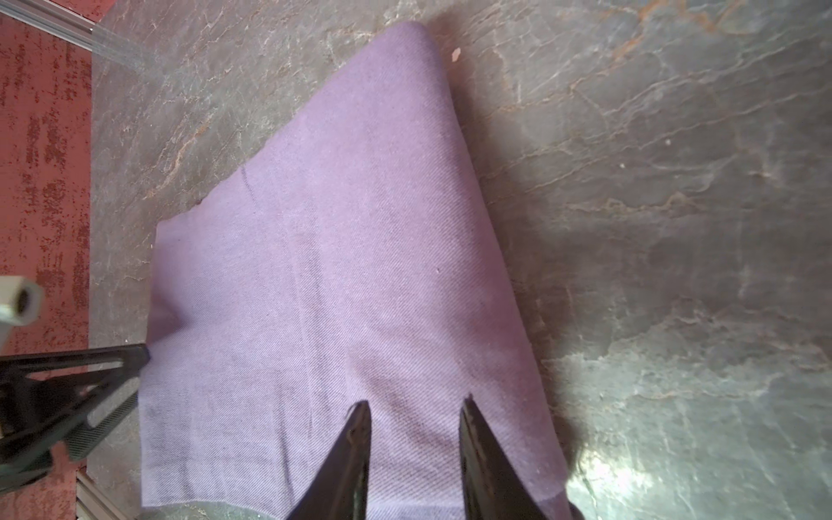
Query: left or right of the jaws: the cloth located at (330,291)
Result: Left.
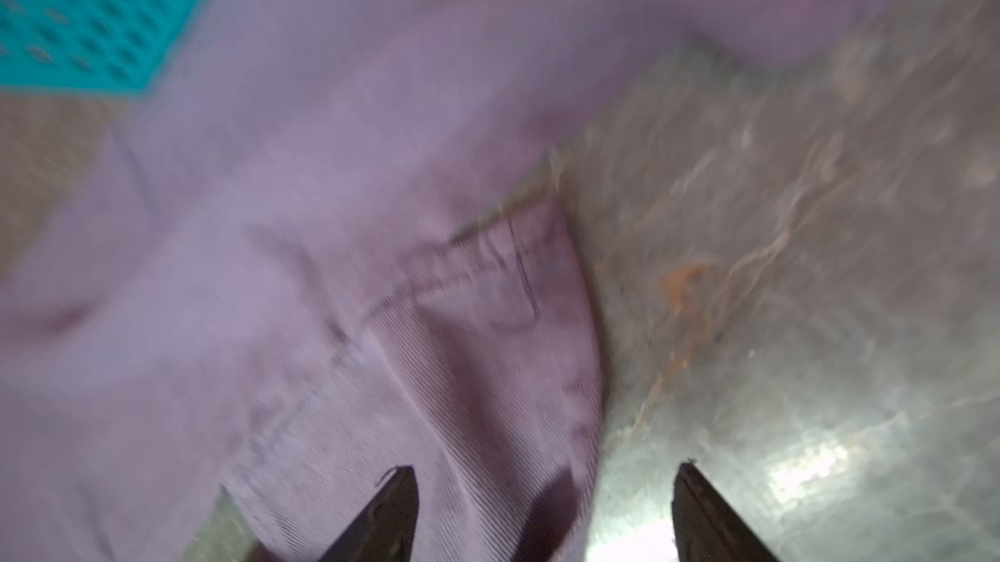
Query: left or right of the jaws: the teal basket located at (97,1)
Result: Left.
